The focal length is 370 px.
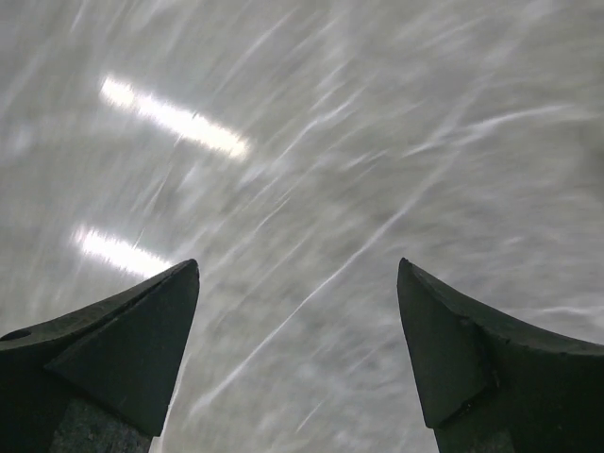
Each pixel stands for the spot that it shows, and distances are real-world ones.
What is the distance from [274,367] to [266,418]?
0.05 metres

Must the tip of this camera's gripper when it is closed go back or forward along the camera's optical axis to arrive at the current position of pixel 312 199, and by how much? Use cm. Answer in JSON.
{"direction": "forward", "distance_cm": 16.5}

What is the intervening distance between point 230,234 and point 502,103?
262 millimetres

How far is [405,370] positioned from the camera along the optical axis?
0.33 metres

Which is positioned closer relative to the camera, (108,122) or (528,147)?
(108,122)

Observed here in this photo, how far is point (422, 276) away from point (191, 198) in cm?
23.0

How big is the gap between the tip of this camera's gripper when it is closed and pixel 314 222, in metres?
0.17

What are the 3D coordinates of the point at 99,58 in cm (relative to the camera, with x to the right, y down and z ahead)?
(-16.7, -13.3, 29.2)

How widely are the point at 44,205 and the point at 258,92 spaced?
0.20 m

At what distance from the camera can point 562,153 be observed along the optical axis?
13.05 inches

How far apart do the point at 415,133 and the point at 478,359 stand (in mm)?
270

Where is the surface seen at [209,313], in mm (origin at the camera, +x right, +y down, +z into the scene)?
(-85, 75, 313)

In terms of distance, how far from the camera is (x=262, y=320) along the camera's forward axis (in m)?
0.32

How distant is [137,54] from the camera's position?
11.59 inches

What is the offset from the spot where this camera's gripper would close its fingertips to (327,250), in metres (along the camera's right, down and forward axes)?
(0.020, 0.004, 0.169)

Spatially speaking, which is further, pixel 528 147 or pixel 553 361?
pixel 528 147

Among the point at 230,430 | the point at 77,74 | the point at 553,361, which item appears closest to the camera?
the point at 553,361

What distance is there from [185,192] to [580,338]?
38.3cm

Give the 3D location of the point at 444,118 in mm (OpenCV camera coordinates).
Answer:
(117, -92, 320)

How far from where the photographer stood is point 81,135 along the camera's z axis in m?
0.29

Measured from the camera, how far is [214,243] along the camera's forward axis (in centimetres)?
30.9

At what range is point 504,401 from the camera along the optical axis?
69 mm

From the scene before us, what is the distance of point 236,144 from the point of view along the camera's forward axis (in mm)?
306

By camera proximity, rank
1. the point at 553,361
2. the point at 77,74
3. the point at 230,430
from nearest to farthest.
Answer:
the point at 553,361
the point at 77,74
the point at 230,430

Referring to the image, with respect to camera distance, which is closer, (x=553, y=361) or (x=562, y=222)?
(x=553, y=361)

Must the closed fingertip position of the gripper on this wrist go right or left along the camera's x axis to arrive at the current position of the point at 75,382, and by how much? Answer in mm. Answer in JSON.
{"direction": "left", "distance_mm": 40}

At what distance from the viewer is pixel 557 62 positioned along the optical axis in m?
0.33
